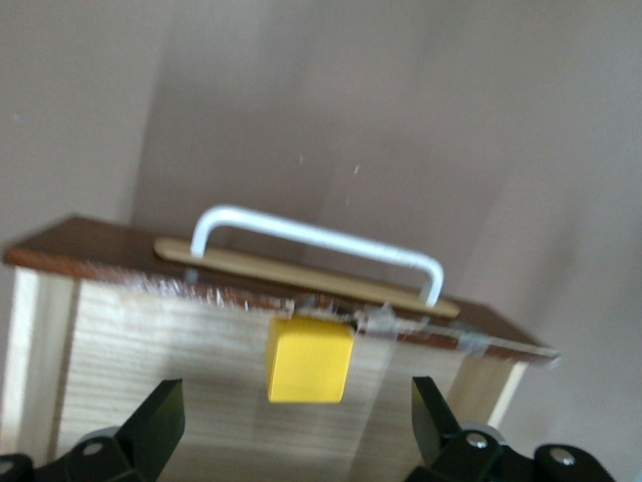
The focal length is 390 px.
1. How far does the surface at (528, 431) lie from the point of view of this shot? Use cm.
About 54.7 cm.
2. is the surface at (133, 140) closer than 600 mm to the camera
Yes.
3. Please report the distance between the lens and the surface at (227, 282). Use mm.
About 210 mm.
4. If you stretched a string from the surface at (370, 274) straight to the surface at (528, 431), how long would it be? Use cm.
About 35.9 cm.
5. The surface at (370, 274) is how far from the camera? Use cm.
About 42.0 cm.
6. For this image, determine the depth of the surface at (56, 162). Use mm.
About 327 mm.
